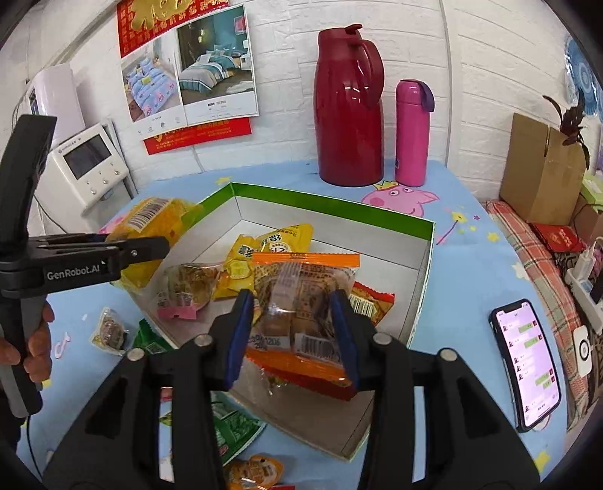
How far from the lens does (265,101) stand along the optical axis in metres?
0.468

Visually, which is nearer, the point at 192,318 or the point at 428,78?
the point at 192,318

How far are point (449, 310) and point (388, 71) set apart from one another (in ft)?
1.548

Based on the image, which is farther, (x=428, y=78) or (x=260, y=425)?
(x=428, y=78)

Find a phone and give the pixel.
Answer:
(527, 362)

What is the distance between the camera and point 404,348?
2.65 inches

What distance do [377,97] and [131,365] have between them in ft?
1.361

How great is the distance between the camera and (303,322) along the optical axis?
103mm

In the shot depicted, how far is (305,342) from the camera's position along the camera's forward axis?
10.3 centimetres

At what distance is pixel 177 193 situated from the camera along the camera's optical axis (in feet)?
1.754

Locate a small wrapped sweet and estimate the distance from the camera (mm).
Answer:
(109,332), 187 mm

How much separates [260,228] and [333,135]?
21.4 centimetres

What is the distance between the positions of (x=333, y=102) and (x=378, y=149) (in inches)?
4.78

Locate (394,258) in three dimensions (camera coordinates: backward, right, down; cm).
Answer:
(-24.5, 11.7, 2.4)

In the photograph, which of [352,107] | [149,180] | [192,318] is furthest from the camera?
[149,180]

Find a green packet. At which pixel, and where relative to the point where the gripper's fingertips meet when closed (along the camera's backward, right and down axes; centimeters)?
(233, 426), offset (0.6, -4.3, 10.1)

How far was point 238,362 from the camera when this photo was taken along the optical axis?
0.075 m

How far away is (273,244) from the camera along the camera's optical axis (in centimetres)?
22.4

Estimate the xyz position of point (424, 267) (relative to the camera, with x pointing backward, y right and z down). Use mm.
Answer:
(-178, 117, 27)

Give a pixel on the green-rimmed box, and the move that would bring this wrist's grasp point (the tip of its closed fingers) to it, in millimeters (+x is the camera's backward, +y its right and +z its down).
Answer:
(331, 205), offset (-128, 45, -72)

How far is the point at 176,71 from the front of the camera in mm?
409
